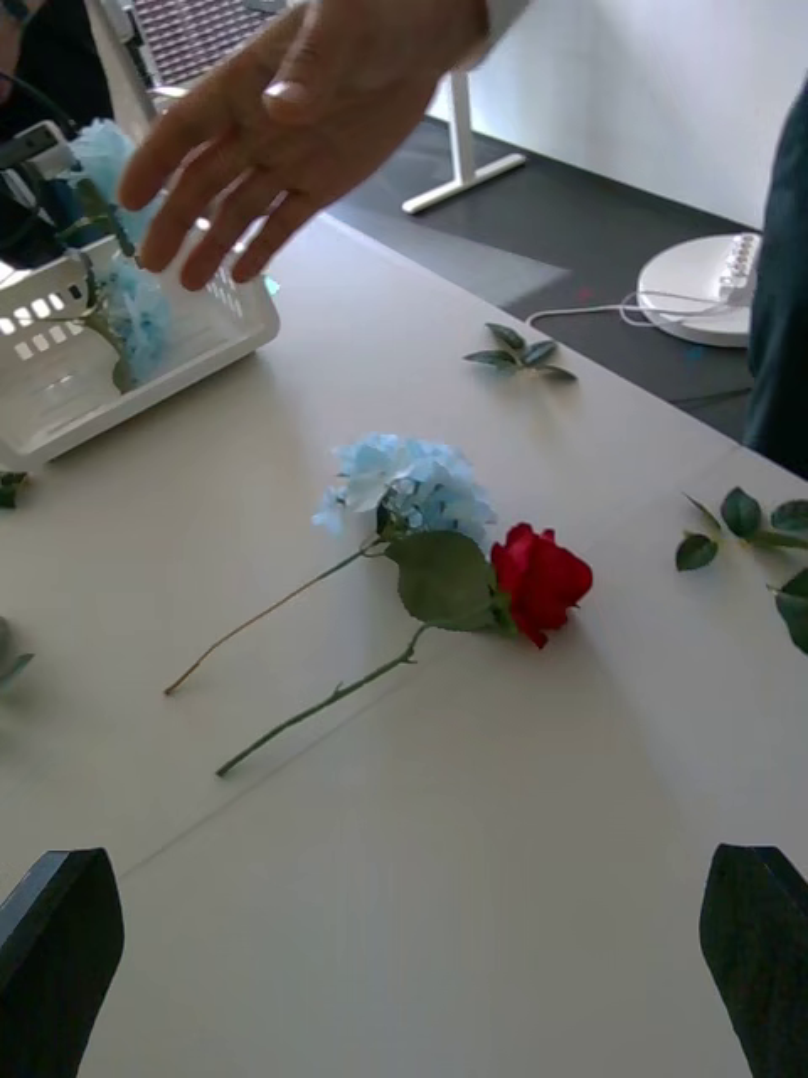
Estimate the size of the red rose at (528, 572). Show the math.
Physical span ~ 6.9 cm
Edge pixels: (500, 544), (566, 610)
Span in pixels = sqrt((566 - 500)**2 + (610 - 544)**2) = 93 px
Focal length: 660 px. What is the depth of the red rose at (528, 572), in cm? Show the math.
Depth = focal length * physical span / span in pixels = 660 * 6.9 / 93 = 49.0 cm
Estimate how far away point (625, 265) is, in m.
2.24
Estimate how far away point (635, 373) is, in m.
1.88
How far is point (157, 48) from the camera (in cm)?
393.8
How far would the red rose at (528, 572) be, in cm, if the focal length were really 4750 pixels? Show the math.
Depth = focal length * physical span / span in pixels = 4750 * 6.9 / 93 = 352.4 cm
